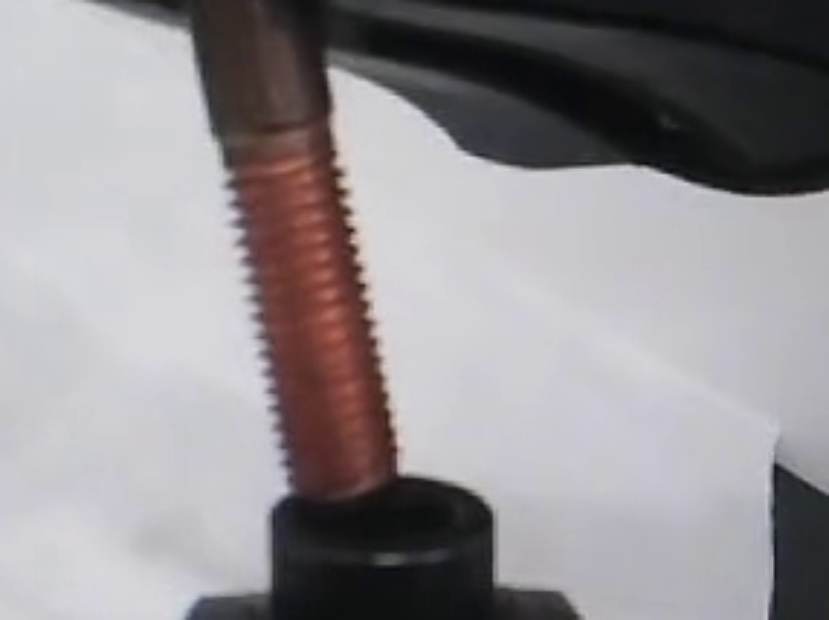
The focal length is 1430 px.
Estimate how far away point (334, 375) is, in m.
0.103
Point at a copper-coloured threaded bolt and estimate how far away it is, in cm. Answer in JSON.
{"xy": [285, 172], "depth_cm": 10.2}
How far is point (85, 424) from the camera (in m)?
0.505
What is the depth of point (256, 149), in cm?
10.2
